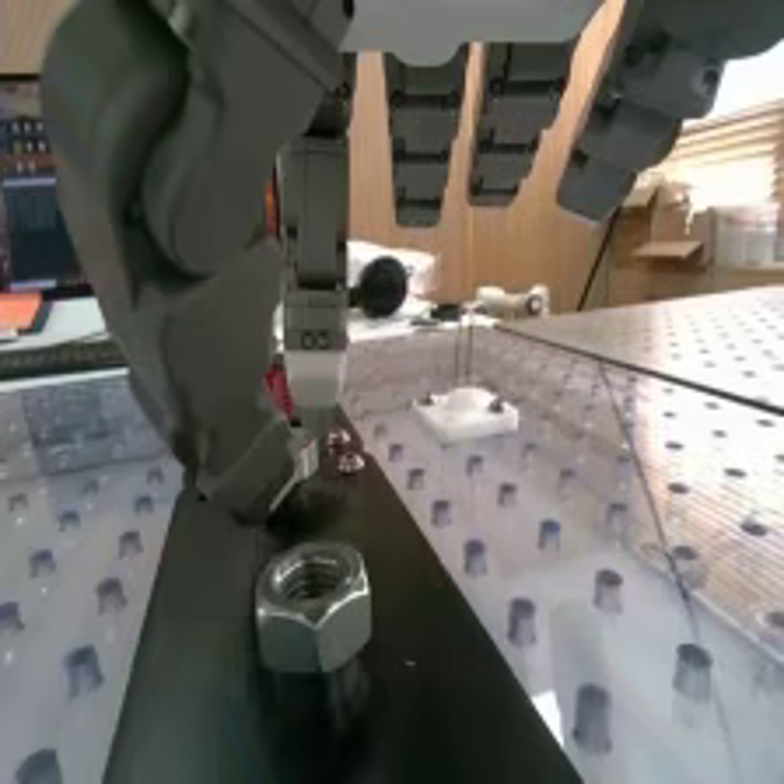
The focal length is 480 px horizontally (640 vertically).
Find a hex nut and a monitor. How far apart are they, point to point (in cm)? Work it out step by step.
Hex nut: at (320, 621), depth ≈ 7.4 cm
Monitor: at (36, 250), depth ≈ 91.6 cm
Difference in the image plane ≈ 72.1 cm
Depth difference = 91.6 − 7.4 = 84.2 cm
Total distance = √(difference in the image plane² + depth difference²) = √(72.1² + 84.2²) = 110.9 cm
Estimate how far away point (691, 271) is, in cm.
260.9
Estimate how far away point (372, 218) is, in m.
2.581
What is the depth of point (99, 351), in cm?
81.5
